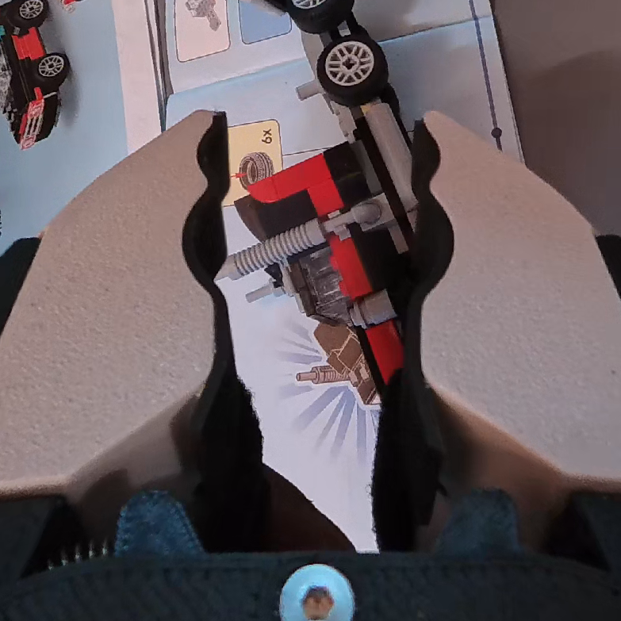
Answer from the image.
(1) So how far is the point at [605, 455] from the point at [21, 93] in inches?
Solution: About 10.8in, straight-line.
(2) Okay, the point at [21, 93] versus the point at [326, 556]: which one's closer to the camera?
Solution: The closer one is the point at [326, 556].
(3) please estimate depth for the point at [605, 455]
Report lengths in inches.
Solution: Its depth is about 2.7in.
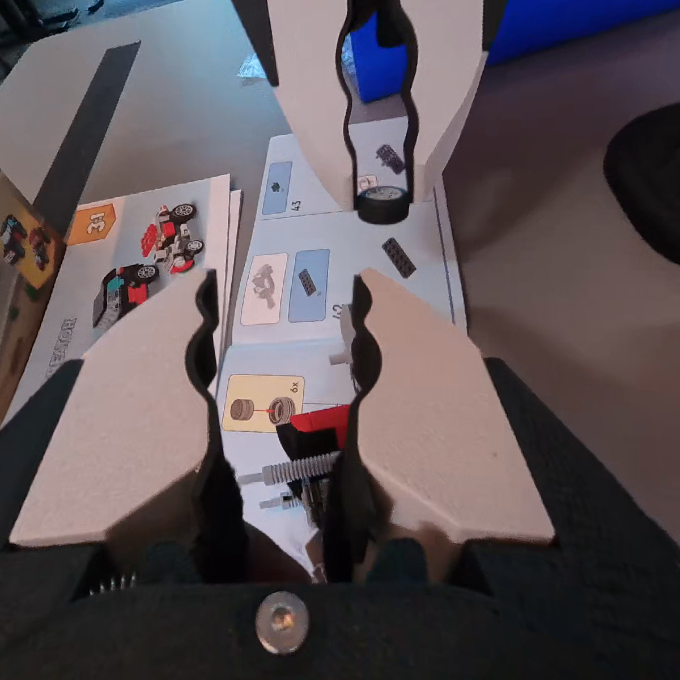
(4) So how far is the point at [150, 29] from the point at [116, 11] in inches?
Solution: About 103.6in, straight-line.
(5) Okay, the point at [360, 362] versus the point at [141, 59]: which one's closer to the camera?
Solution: The closer one is the point at [360, 362].
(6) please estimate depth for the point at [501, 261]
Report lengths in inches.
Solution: Its depth is about 10.3in.
